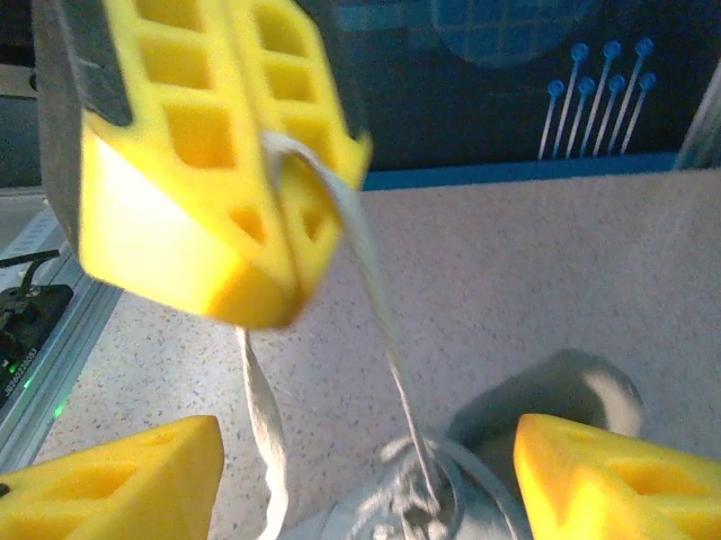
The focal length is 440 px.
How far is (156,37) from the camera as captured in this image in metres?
0.066

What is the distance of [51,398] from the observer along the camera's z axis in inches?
13.61

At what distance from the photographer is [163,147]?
6.2 cm

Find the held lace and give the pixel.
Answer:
(377, 304)

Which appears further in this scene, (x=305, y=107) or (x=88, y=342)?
(x=88, y=342)

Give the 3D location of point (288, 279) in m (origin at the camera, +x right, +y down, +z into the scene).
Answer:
(-0.012, 0.001, 0.070)

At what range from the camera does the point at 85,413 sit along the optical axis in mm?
334

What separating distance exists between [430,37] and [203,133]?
0.491 m

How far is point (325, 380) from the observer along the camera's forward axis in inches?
13.57

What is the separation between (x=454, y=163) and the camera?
1.931 ft

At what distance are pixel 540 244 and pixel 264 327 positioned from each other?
16.78 inches

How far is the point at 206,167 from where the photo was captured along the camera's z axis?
74mm

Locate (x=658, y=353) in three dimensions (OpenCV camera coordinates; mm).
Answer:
(234, 63, 344)

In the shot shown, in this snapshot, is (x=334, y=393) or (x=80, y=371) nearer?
(x=334, y=393)

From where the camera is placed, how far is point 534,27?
482 millimetres

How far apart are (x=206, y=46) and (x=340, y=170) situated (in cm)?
3.0

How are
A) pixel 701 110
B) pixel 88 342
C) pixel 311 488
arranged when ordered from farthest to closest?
pixel 701 110, pixel 88 342, pixel 311 488

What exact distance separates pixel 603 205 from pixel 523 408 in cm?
35.6
